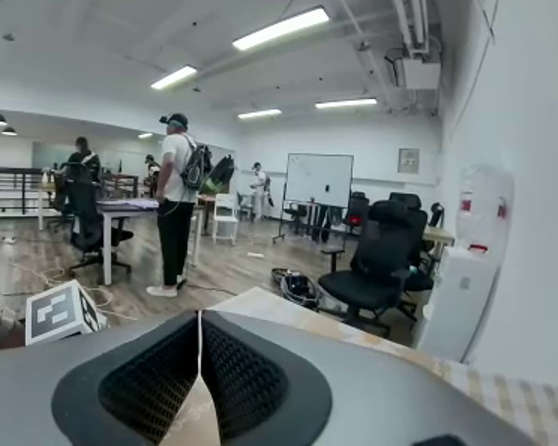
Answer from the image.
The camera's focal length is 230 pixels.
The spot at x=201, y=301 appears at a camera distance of 205.5 cm.
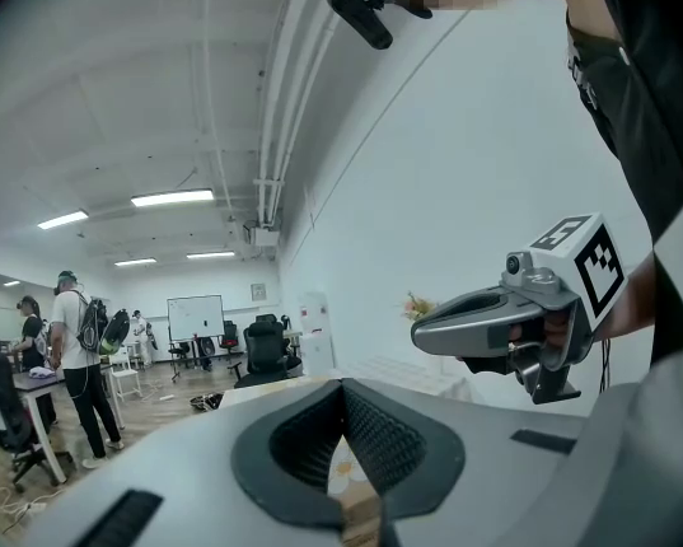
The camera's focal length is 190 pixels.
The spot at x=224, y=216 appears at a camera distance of 398.3 cm.
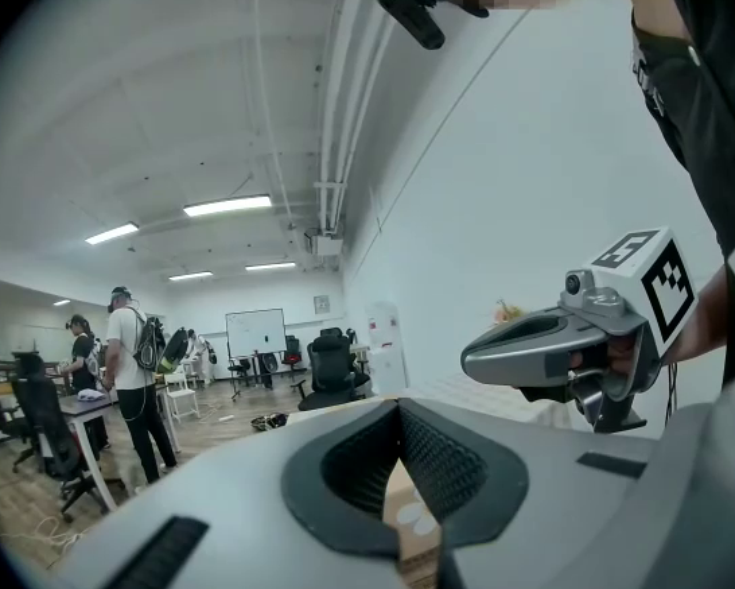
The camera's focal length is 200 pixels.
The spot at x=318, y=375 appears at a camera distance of 228.5 cm.
